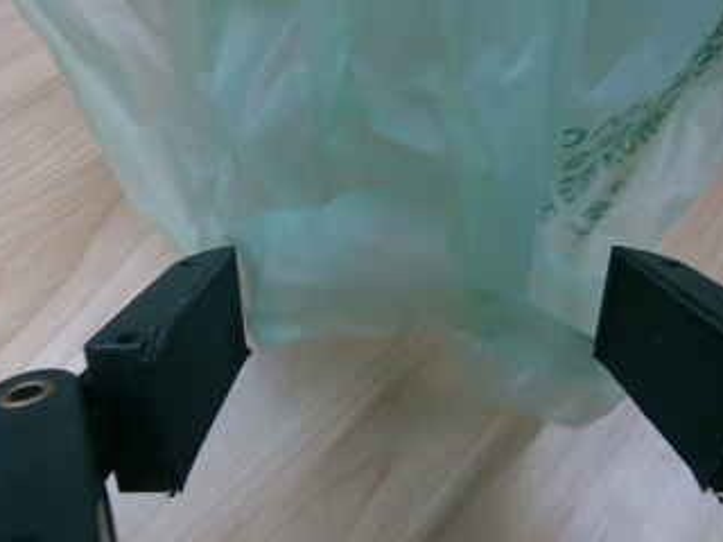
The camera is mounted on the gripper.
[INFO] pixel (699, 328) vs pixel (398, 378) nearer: Pixel (699, 328)
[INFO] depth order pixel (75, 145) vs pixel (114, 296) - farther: Pixel (75, 145)
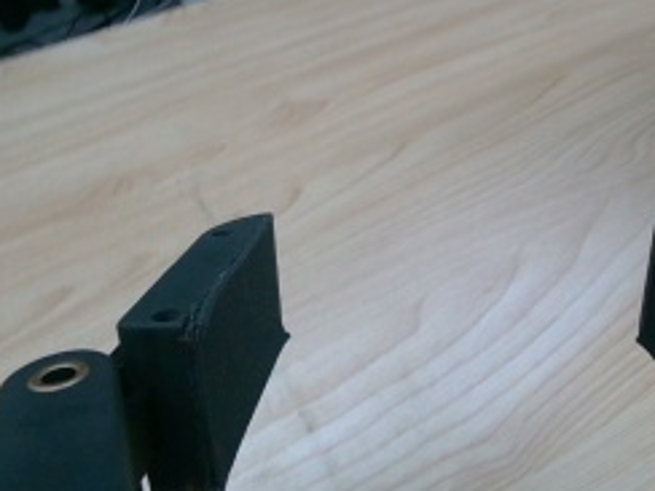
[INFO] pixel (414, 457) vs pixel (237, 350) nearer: Pixel (237, 350)
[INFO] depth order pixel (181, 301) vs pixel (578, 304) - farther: Pixel (578, 304)
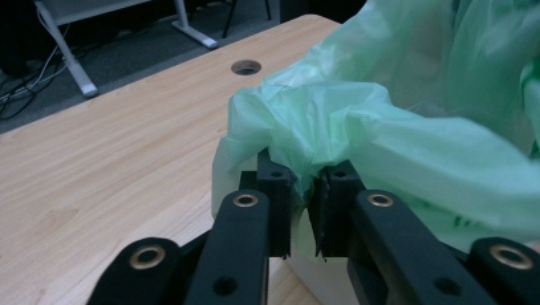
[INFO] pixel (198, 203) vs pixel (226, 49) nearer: Pixel (198, 203)
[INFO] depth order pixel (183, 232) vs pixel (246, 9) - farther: Pixel (246, 9)
